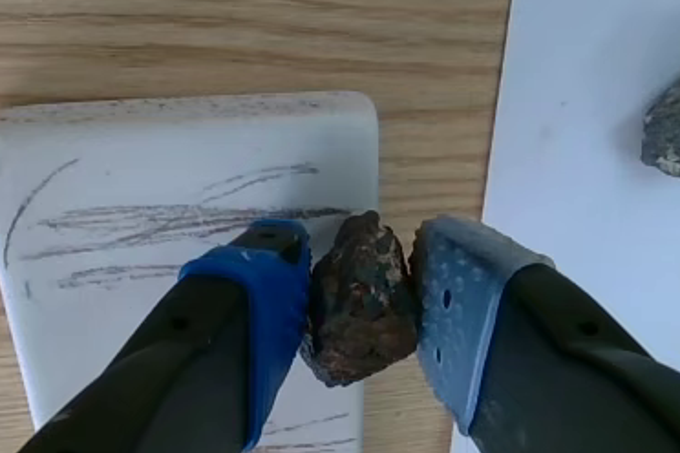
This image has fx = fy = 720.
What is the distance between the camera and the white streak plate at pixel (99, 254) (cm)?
11.5 centimeters
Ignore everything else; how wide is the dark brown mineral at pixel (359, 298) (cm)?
1.9 centimeters
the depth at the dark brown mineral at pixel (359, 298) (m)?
0.126 meters
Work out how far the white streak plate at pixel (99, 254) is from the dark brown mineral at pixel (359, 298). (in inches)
1.8 inches
